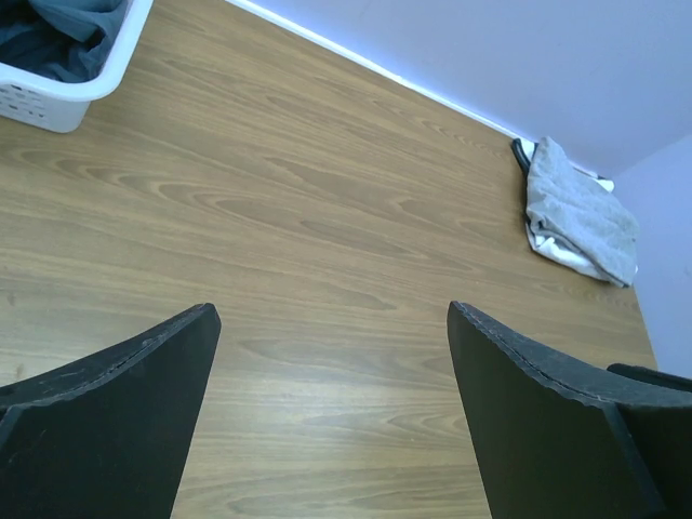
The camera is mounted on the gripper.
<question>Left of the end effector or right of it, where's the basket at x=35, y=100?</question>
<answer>Relative to my fingers, the basket is on my left.</answer>
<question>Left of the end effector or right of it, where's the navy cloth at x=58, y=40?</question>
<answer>Relative to my fingers, the navy cloth is on my left.</answer>
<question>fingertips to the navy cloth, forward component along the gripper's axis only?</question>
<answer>Only counting the approach direction, the navy cloth is forward of the fingertip plane by 32.8 centimetres.</answer>
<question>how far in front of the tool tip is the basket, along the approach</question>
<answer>Looking down the gripper's axis, the fingertips are behind the basket by 22.9 centimetres.</answer>
